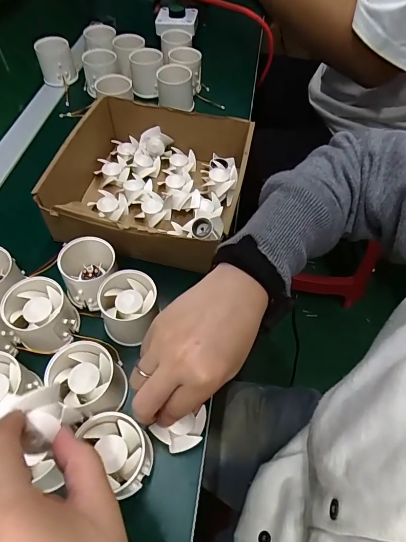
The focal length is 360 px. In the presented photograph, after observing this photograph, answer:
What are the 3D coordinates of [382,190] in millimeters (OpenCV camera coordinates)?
(150, -67, 301)

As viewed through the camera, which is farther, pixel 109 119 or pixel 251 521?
pixel 109 119

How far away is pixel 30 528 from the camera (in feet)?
0.38

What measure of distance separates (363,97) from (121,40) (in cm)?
45.1

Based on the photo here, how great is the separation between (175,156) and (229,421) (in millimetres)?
360

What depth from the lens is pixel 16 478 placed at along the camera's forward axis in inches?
5.06

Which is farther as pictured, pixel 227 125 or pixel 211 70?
pixel 211 70

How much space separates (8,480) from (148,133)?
0.42 m

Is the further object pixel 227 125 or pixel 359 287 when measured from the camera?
pixel 359 287

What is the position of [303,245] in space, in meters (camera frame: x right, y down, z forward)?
(0.082, -0.021, 0.292)

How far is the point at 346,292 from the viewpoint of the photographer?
114.3 cm

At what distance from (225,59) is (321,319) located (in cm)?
83.4

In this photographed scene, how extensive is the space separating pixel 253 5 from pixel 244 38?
2.53 inches

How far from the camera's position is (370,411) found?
24.0 centimetres

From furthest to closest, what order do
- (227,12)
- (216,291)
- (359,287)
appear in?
(359,287) → (227,12) → (216,291)

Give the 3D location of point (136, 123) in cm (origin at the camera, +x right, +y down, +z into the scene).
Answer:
(-8.8, -19.3, 47.3)

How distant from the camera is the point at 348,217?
0.33 m

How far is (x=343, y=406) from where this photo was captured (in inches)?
10.90

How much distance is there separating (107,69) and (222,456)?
57.9 centimetres

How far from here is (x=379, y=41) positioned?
1.552ft

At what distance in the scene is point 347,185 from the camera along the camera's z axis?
31.4cm

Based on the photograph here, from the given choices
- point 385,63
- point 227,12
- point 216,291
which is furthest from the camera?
point 227,12

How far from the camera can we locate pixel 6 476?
0.13 metres
